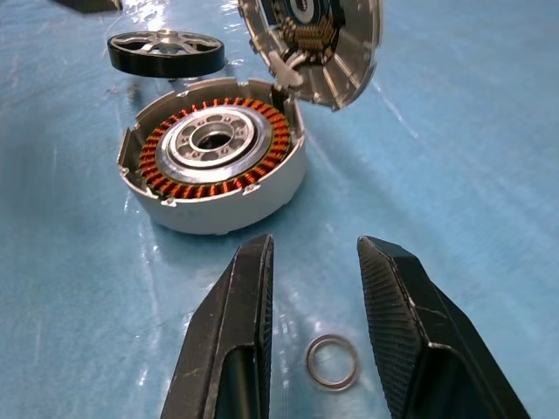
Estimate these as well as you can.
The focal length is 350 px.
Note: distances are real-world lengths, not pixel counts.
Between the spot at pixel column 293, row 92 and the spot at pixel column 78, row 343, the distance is 0.16 m.
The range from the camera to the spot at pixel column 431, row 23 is 0.32 m.
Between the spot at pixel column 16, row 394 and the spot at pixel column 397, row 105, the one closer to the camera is the spot at pixel column 16, row 394.
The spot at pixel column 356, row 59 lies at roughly 0.14 m from the camera.
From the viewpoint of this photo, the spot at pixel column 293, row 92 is 0.18 m away.
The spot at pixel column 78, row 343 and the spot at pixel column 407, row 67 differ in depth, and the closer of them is the spot at pixel column 78, row 343.
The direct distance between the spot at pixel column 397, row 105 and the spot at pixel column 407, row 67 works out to 0.05 m.
